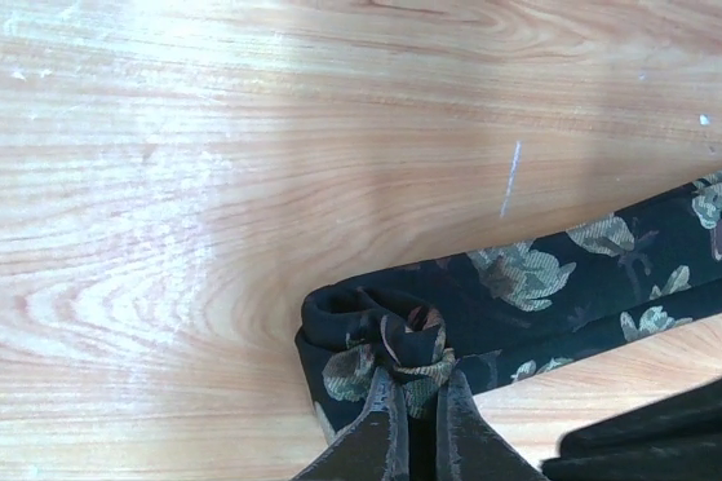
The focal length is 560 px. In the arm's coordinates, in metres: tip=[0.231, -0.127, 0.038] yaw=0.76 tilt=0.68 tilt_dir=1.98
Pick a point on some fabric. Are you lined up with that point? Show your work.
Fabric: pixel (506, 310)
Where the gripper would land if it went straight down: (399, 344)
Error right in the picture ≈ 0.032 m
Error up in the picture ≈ 0.012 m
Picture right, in the arm's axes = (cos(yaw), sin(yaw)) = (cos(0.76), sin(0.76)) = (0.725, 0.689)
Picture up, in the arm's axes = (-sin(yaw), cos(yaw)) = (-0.689, 0.725)
Move = error right · picture right + error up · picture up = 0.032 · (0.725, 0.689) + 0.012 · (-0.689, 0.725) = (0.015, 0.031) m
Target = tip + move = (0.231, -0.127) + (0.015, 0.031) = (0.246, -0.096) m
Length of the move = √(0.015² + 0.031²) = 0.034 m
Lined up (within 0.02 m)? 0.034 ≥ 0.02, so no
